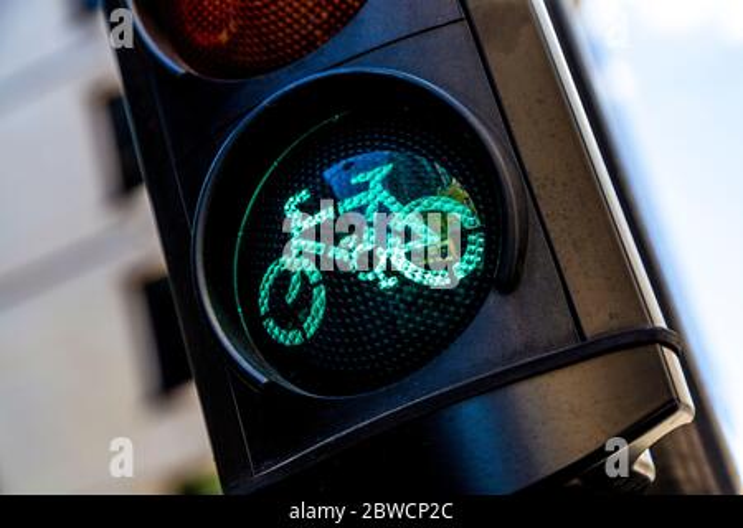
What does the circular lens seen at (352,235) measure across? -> 20.0 cm
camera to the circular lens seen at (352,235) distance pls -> 102.8 cm
